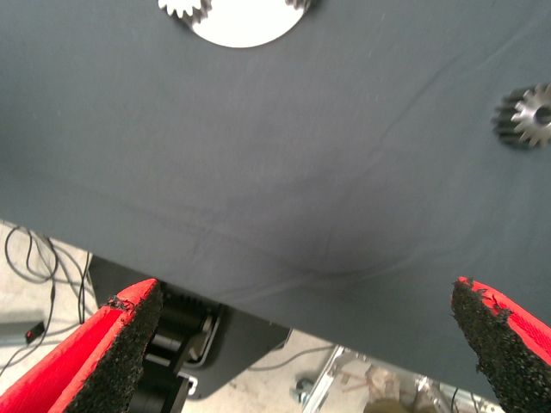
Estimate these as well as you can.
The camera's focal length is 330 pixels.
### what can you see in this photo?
a dark table with metal toothed parts on it, red and black gripper fingers, and some cables and other gear on the floor below.

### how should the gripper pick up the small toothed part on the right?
close the fingers gently on opposite sides of its outer edge and lift it straight up.

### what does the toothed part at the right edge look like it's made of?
it looks like shiny grey metal, probably steel.

### How far does the point seen at [527, 115] lie from the point of view of this shot?
27.6 cm

